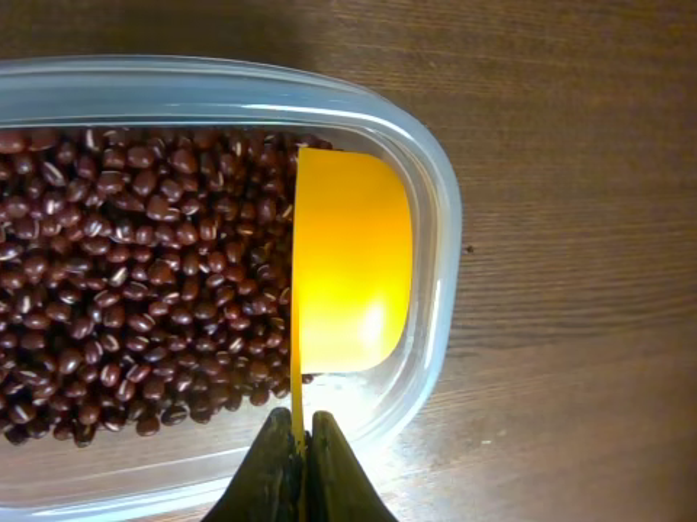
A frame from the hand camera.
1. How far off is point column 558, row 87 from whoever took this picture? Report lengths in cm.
22.8 centimetres
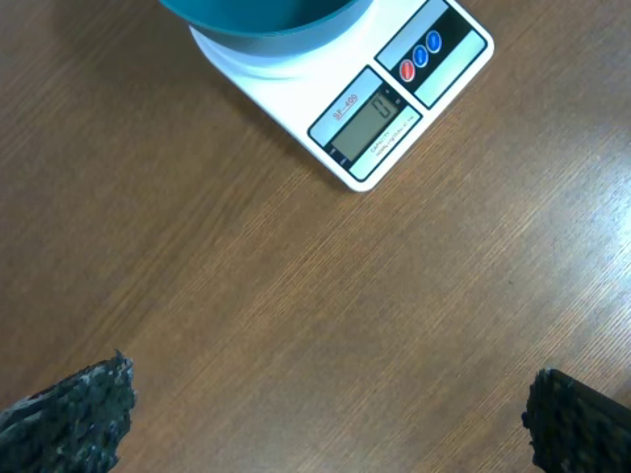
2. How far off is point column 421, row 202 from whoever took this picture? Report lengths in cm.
32.0 centimetres
